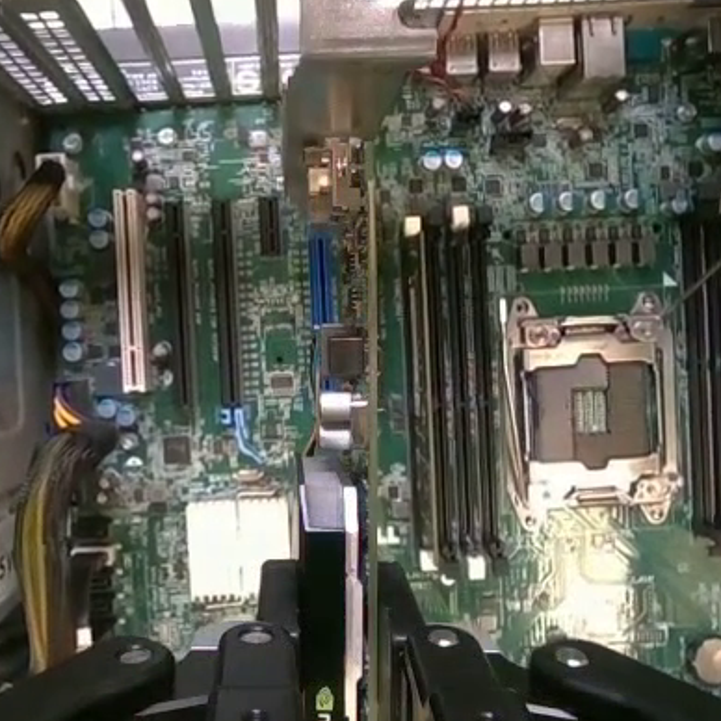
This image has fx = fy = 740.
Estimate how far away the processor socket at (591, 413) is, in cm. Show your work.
Physical span ≈ 8.2 cm
Edges: (587, 317), (596, 504)
Span in pixels = √((596 − 587)² + (504 − 317)²) = 187 px
Depth = focal length × physical span ÷ span in pixels = 740 × 8.2 ÷ 187 = 32.4 cm
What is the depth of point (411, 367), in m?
0.321
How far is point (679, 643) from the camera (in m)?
0.324
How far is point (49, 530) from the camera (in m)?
0.243
